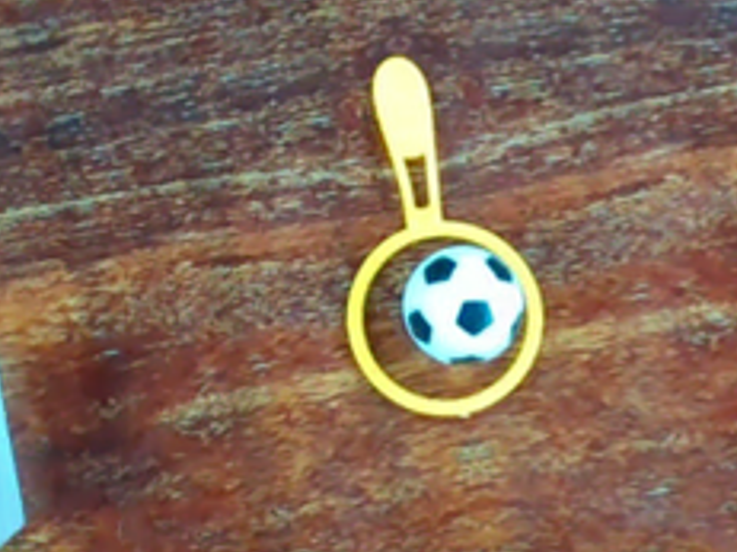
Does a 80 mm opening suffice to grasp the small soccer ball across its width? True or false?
True.
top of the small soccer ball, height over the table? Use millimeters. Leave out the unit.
33
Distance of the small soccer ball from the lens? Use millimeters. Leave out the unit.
404
